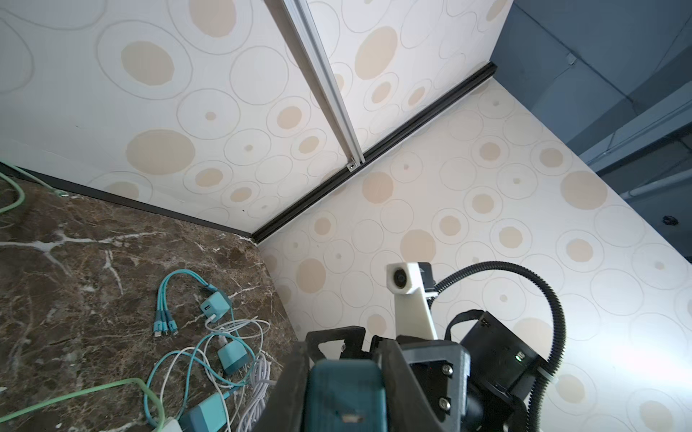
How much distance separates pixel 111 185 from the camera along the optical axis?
0.431 m

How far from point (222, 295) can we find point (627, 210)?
1.002m

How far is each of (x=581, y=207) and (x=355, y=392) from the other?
34.30 inches

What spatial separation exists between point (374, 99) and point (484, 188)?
41.4cm

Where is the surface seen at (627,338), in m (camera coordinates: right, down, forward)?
(0.678, 0.274, 0.575)

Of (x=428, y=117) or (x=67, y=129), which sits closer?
(x=67, y=129)

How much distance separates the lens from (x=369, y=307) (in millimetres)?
734

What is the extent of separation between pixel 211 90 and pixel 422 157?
622 mm

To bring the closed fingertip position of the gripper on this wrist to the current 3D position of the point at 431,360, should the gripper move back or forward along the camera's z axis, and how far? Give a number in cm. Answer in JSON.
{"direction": "forward", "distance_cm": 8.4}

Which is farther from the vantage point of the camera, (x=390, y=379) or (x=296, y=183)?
(x=296, y=183)

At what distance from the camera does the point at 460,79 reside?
0.779 m

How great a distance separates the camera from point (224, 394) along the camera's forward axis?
0.391 m

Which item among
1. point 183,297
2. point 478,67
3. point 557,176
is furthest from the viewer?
point 478,67

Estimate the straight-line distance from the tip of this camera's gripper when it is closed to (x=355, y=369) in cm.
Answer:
1.8

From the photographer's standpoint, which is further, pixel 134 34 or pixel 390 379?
pixel 134 34

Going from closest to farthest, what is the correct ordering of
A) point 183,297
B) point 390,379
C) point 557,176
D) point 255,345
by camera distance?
point 390,379, point 183,297, point 255,345, point 557,176

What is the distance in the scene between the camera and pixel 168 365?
346 mm

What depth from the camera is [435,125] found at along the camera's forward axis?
0.813m

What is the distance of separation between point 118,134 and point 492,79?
0.991 metres

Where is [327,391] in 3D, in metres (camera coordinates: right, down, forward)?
(-0.004, 0.045, 0.066)

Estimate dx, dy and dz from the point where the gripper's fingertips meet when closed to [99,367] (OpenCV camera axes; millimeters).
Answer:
(-281, 114, 182)

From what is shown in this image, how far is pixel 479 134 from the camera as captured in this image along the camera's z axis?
768 millimetres

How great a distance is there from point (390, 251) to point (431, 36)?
53.4 cm

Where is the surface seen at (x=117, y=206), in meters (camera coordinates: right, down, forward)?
(-0.387, -0.014, 0.414)

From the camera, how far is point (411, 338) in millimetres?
230

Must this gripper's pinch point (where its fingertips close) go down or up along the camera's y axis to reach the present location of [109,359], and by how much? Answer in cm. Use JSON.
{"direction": "down", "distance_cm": 11.1}

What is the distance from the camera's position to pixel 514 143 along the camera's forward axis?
28.88 inches
